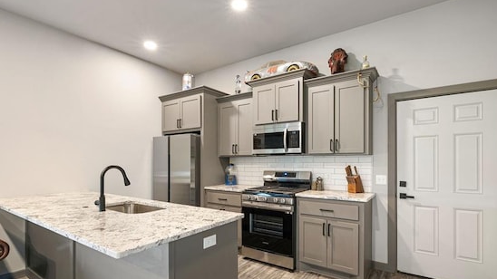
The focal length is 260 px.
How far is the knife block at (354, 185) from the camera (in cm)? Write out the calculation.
Opposite edges: (355, 174), (355, 193)
Physical span ≈ 22.5 cm
Apparent span = 193 - 174 = 19 px
Depth = focal length · physical span / apparent span = 260 · 22.5 / 19 = 307.9 cm
